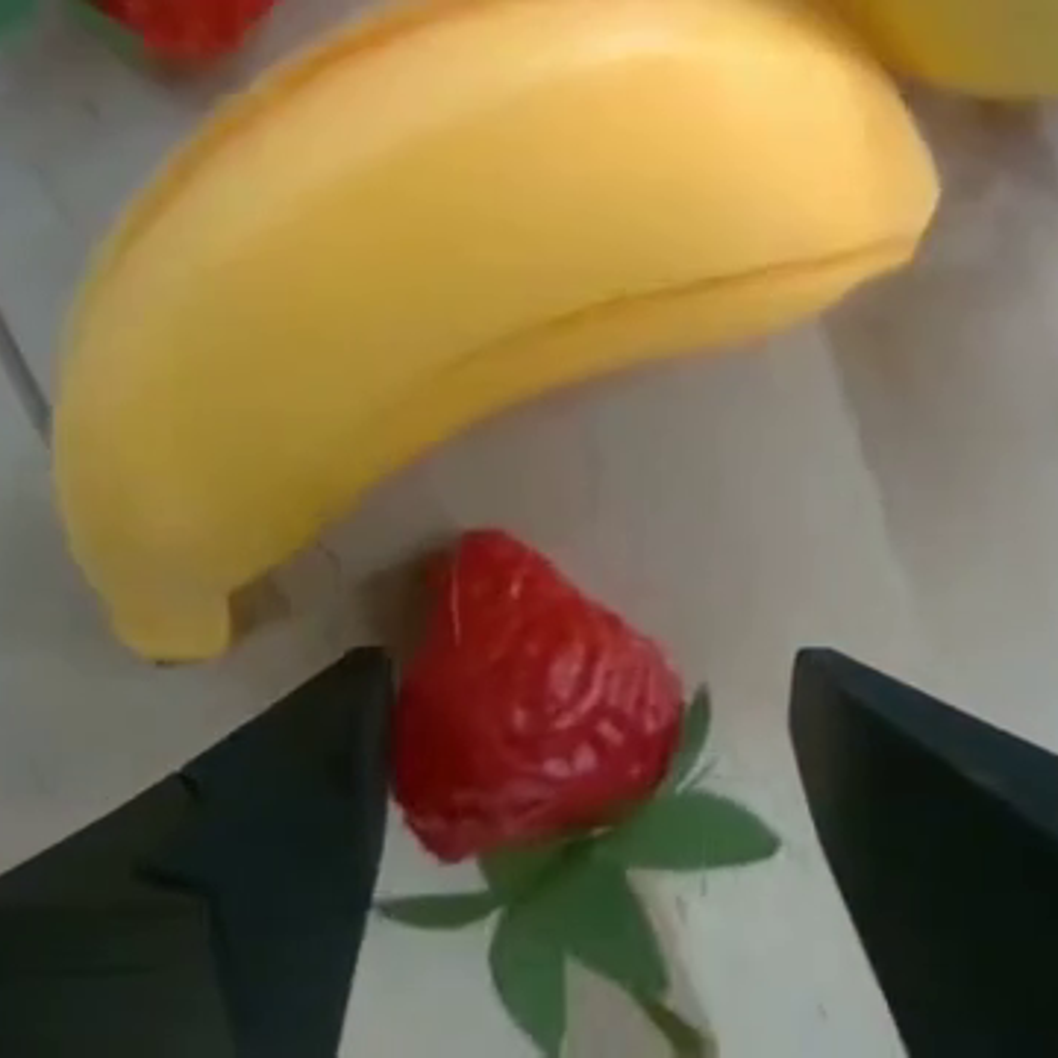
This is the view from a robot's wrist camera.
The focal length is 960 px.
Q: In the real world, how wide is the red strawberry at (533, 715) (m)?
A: about 0.030 meters
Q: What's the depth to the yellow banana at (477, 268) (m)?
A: about 0.083 meters
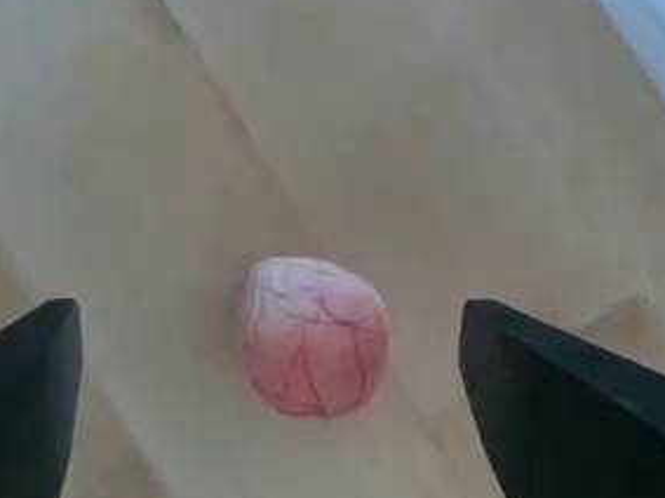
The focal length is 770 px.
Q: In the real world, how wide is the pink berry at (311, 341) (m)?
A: about 0.023 meters
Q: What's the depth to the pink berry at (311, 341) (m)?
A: about 0.113 meters
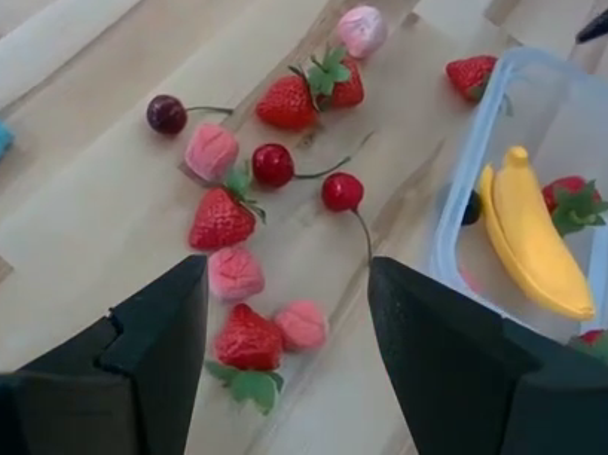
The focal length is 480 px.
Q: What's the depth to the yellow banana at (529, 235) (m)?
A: about 0.264 meters
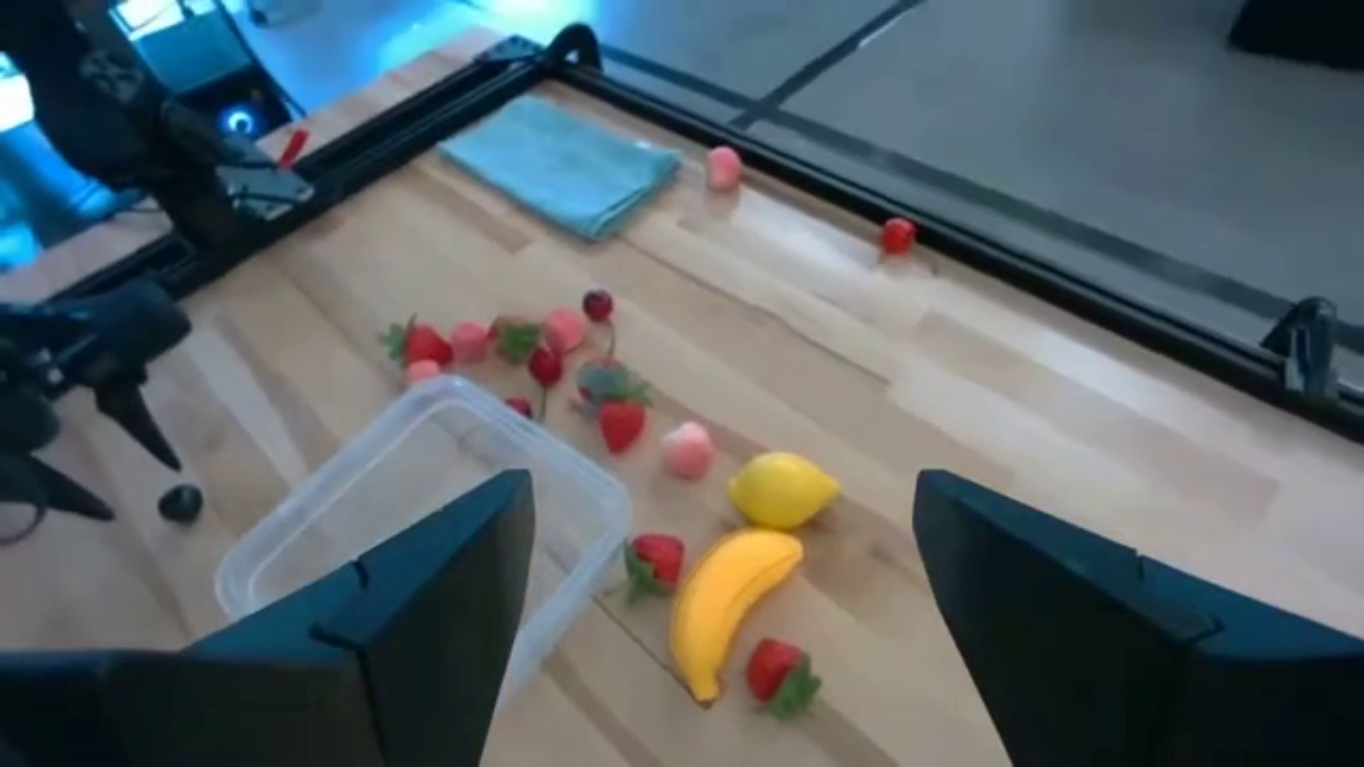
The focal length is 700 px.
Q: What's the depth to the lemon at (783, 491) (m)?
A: about 0.388 meters
